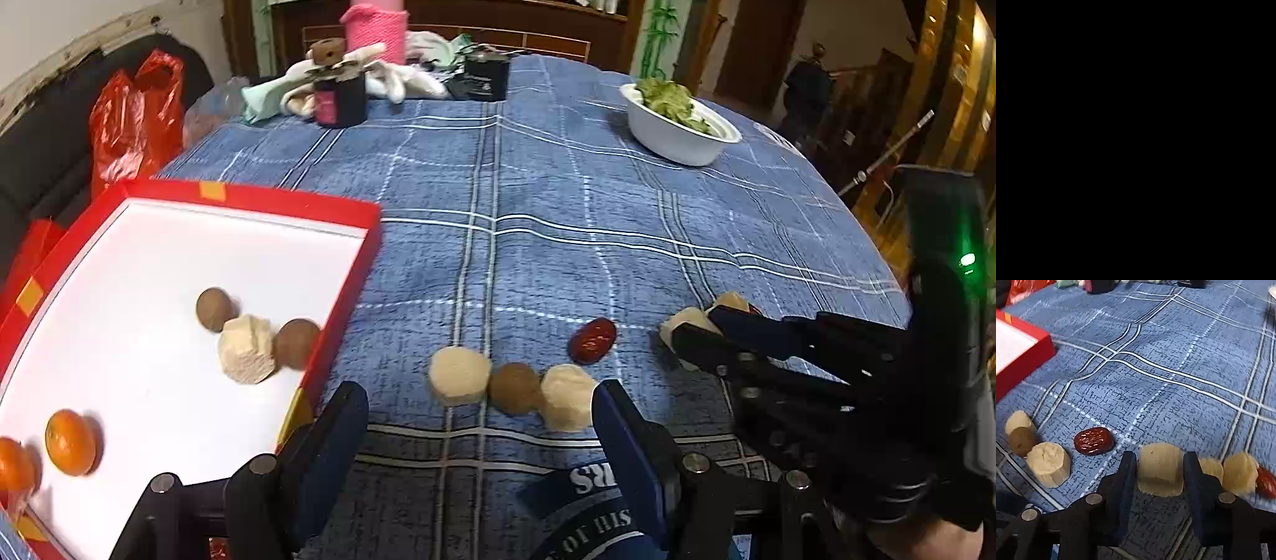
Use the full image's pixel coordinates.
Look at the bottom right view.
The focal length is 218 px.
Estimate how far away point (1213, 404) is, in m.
0.179
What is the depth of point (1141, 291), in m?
0.335
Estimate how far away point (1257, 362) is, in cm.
21.8
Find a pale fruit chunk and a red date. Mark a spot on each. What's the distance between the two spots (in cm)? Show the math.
Pale fruit chunk: pixel (1160, 473), depth ~ 11.9 cm
Red date: pixel (1269, 482), depth ~ 11.9 cm
Offset across the image ~ 7.0 cm
Depth offset = 11.9 - 11.9 = 0.0 cm
Straight-line distance = sqrt(offset across the image**2 + depth offset**2) = sqrt(7.0**2 + 0.0**2) = 7.0 cm
